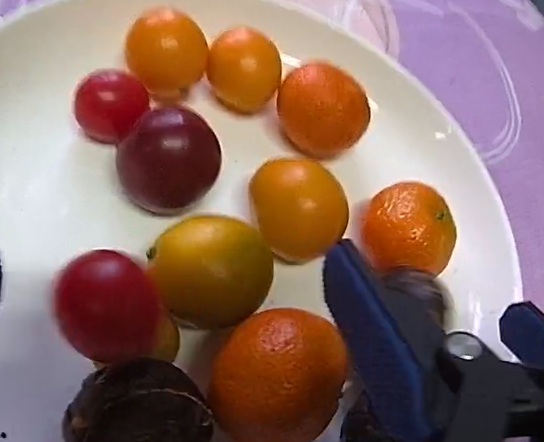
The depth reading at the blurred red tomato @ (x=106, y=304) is 11.2 cm.
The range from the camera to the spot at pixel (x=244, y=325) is 14.1 cm.
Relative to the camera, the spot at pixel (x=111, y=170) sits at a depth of 18.6 cm.
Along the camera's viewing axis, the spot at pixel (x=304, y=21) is 23.8 cm out.
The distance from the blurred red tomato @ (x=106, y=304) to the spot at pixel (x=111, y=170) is 8.8 cm.
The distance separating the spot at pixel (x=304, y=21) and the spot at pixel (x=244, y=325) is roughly 16.6 cm.
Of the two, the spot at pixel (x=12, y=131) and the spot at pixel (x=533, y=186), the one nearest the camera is the spot at pixel (x=12, y=131).
